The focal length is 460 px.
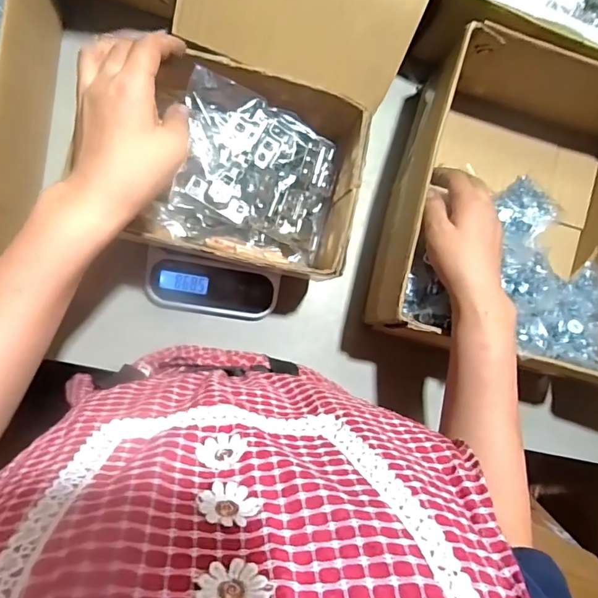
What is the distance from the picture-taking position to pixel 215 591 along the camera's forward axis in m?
0.173

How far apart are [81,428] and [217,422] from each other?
0.079 m

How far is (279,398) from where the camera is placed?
325 millimetres

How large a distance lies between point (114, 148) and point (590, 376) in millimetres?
489

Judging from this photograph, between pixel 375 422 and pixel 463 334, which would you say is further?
pixel 463 334

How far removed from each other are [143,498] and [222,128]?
346 millimetres

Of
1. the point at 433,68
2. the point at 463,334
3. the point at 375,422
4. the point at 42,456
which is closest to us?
the point at 42,456

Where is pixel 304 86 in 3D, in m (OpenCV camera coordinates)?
(0.005, -0.199, 0.435)

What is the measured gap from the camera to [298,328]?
0.538 metres

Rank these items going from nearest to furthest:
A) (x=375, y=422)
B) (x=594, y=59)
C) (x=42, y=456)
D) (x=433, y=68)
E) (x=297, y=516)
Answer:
1. (x=297, y=516)
2. (x=42, y=456)
3. (x=375, y=422)
4. (x=594, y=59)
5. (x=433, y=68)

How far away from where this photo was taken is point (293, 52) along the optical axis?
0.477 m

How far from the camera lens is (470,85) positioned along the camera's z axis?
535mm

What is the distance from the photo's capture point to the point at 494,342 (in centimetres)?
39.0

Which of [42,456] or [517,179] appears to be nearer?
[42,456]

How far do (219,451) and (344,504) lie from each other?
73 mm

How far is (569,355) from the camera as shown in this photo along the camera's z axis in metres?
0.472

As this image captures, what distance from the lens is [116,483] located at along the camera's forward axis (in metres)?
0.209

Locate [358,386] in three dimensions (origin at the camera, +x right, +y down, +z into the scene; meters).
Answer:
(0.069, 0.105, 0.538)

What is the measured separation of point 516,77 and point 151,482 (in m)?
0.542

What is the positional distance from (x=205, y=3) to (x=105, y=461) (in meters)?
0.438

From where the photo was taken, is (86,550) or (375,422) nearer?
(86,550)

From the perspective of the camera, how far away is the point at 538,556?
352 millimetres

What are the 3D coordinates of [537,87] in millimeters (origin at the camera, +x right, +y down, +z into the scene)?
(265, -234, 522)
